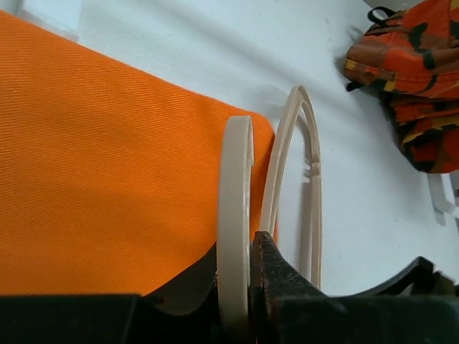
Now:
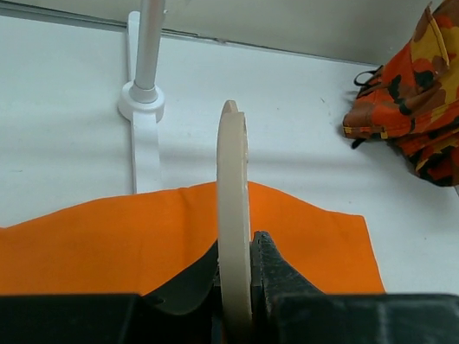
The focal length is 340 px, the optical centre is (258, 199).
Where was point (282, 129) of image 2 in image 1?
[276, 27]
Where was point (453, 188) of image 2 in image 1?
[426, 176]
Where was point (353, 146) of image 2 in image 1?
[348, 88]
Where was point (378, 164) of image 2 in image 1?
[367, 120]
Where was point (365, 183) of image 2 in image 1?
[352, 135]
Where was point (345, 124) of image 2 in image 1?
[350, 57]
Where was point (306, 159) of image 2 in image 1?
[295, 77]
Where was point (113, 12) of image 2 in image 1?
out of view
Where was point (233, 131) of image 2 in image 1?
moved
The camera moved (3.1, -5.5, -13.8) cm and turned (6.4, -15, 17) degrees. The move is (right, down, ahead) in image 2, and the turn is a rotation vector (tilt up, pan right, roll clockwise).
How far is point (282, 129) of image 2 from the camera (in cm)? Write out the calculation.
In image 1: (276, 27)
Lens distortion: small
Without the rotation = (276, 27) rotated by (-6.4, 15, -17) degrees = (318, 57)
Disparity in y = 57 - 129 = -72 px
Pixels from centre = 57 - 199 = -142 px
Depth = (focal length × move down - pixels from centre × move ahead) / disparity = (340 × (-5.5) - (-142) × (-13.8)) / (-72) = (-1870 - 1959.6) / (-72) = -3829.6 / (-72) = 53.2 cm
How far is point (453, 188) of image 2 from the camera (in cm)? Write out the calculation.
In image 1: (426, 176)
Lens distortion: small
Without the rotation = (426, 176) rotated by (-6.4, 15, -17) degrees = (541, 142)
Disparity in x = 541 - 453 = 88 px
Pixels from centre = 541 - 258 = 283 px
Depth = (focal length × move right - pixels from centre × move ahead) / disparity = (340 × 3.1 - 283 × (-13.8)) / 88 = (1054 - (-3905.4)) / 88 = 4959.4 / 88 = 56.4 cm
